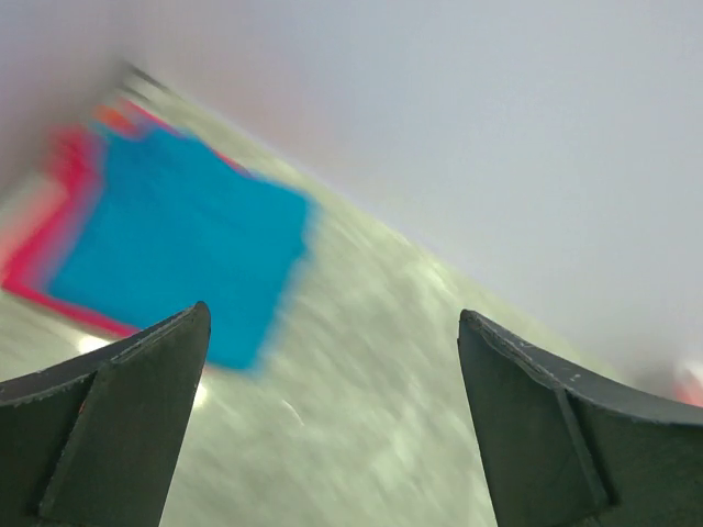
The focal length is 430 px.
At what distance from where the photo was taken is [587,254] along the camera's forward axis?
496 mm

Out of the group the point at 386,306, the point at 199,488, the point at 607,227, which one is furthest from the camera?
the point at 386,306

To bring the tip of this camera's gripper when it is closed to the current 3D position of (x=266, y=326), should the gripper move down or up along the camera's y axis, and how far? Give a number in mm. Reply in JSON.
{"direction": "down", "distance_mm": 51}

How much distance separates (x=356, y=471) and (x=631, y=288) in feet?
1.282

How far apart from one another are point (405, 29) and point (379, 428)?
0.420 metres

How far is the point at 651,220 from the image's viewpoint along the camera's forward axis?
42.0 cm

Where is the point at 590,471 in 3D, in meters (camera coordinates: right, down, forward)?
(0.038, 0.032, 0.067)

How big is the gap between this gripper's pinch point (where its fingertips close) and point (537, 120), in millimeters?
327

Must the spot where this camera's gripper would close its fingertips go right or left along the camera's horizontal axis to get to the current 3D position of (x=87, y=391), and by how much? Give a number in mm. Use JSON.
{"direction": "left", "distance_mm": 44}

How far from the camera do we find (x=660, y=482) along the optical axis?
5.6 cm

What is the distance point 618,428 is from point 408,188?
0.485 m

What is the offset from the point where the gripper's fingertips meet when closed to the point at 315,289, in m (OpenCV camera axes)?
(-0.036, 0.011, 0.382)

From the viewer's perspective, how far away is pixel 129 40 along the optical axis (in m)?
0.513

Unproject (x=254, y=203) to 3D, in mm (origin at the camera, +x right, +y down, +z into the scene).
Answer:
(-114, -75, 514)

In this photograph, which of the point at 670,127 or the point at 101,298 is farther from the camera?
the point at 101,298

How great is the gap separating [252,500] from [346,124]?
1.352ft

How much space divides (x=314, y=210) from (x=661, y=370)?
56.1 centimetres

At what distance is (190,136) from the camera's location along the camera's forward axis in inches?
19.28

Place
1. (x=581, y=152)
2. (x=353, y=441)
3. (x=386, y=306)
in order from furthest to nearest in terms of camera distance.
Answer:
(x=386, y=306) → (x=353, y=441) → (x=581, y=152)

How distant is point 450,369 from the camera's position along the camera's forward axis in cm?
56.8

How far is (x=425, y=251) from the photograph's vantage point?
61.2 centimetres

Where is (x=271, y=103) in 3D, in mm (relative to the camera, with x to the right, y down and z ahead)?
(-92, -192, 505)

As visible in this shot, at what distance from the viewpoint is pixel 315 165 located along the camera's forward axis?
22.20 inches

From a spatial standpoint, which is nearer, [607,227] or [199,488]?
[199,488]

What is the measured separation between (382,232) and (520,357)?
500 millimetres

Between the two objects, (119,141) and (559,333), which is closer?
(119,141)

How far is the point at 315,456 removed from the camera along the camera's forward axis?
47.1cm
